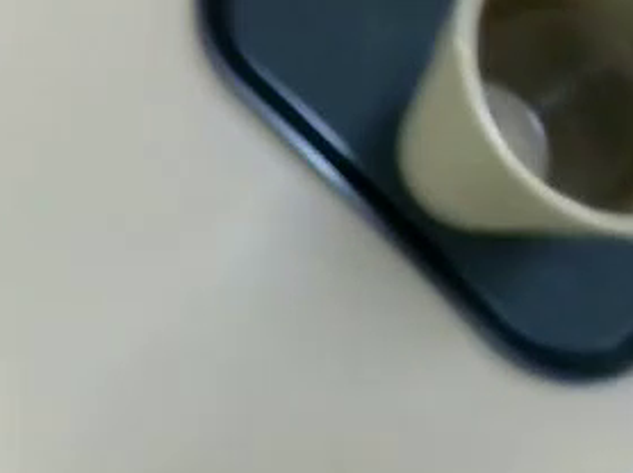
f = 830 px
Where in the image can you see the tray? Format: JSON

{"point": [299, 30]}

Does this frame include the tan cup? Format: JSON

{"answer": true}

Can you estimate how far pixel (5, 301) is from pixel (317, 196) (centimeters)? Format: JSON

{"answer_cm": 13.7}

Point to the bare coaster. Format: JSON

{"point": null}

